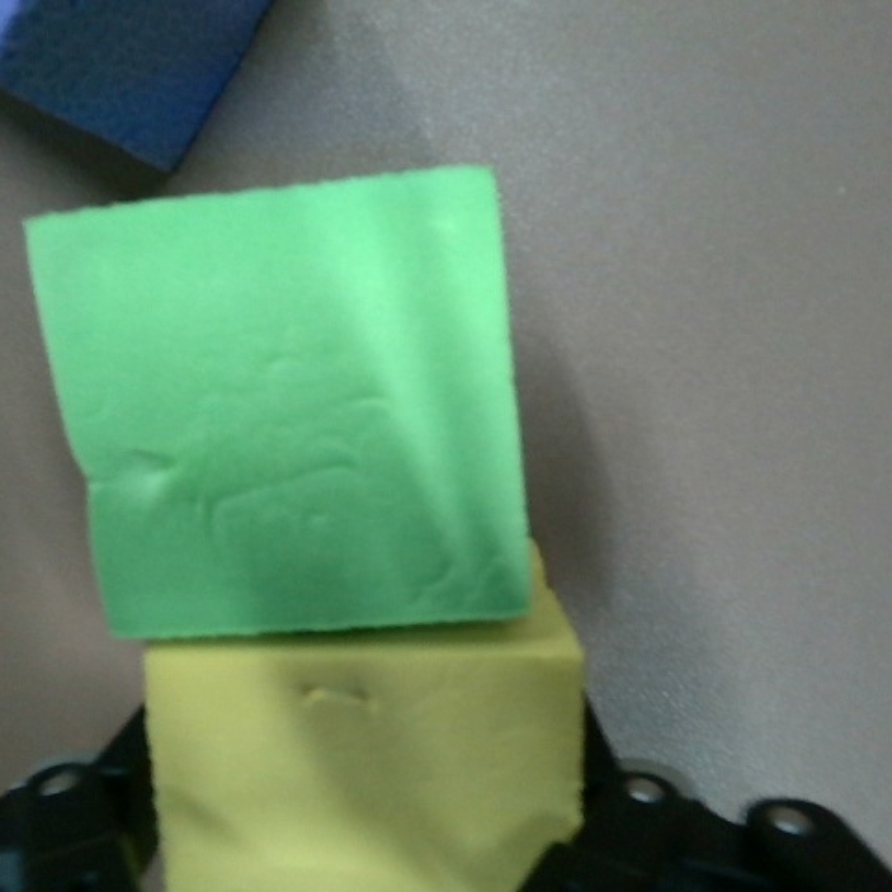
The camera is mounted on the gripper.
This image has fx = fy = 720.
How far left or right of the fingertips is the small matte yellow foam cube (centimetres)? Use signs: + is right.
0.8

